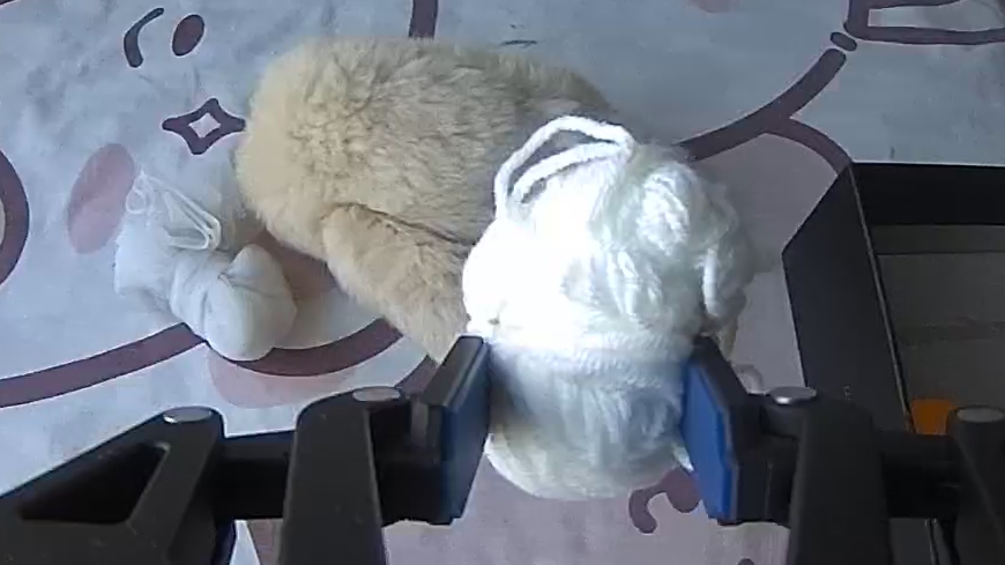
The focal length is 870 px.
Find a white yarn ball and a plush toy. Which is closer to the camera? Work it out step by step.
White yarn ball: pixel (607, 298), depth ≈ 13.7 cm
Plush toy: pixel (381, 171), depth ≈ 27.2 cm
Compare the depths: 13.7 < 27.2
Closer: white yarn ball
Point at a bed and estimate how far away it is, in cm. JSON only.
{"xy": [12, 9], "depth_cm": 36.3}
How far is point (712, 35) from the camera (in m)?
0.419
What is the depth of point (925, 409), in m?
0.282
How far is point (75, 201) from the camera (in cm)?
31.4
